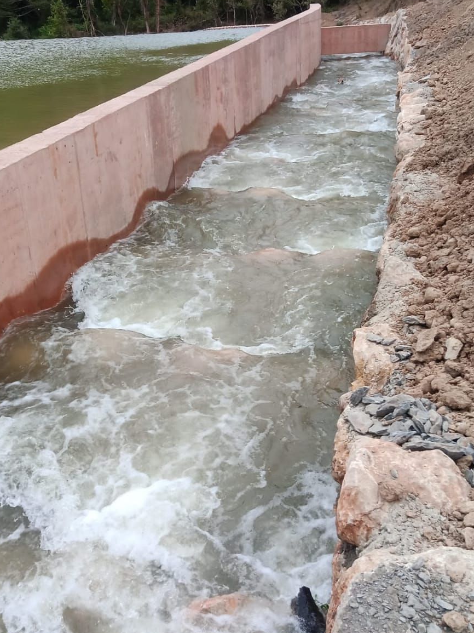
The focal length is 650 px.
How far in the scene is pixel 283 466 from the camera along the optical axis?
13.6 feet

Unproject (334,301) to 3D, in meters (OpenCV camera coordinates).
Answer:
(0.88, -0.14, 5.95)

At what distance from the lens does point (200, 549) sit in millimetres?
3592

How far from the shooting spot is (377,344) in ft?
13.8

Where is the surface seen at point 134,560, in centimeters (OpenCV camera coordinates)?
(-55, 132, 352)

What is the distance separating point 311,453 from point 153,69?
55.5 feet

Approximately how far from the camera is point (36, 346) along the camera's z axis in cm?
534

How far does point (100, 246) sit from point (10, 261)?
1.63 metres

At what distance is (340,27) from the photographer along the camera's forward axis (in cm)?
2203

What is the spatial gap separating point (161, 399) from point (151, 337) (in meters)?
0.89

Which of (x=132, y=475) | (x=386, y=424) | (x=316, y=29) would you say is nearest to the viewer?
(x=386, y=424)

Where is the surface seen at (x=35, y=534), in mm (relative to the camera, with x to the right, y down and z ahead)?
(-1152, 1241, 3690)

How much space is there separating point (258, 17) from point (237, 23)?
5.23 feet

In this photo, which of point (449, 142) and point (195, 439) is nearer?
point (195, 439)

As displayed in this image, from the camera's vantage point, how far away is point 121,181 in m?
7.30

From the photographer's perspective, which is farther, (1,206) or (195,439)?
(1,206)

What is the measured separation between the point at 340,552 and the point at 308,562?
52 cm

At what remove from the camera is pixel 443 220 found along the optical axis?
5.65 meters

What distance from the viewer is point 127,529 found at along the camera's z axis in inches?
145

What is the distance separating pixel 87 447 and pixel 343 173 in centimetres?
655

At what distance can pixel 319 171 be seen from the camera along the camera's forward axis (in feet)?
31.9

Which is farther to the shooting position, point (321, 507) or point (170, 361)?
point (170, 361)

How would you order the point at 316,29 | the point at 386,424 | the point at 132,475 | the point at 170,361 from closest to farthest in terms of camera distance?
the point at 386,424 < the point at 132,475 < the point at 170,361 < the point at 316,29
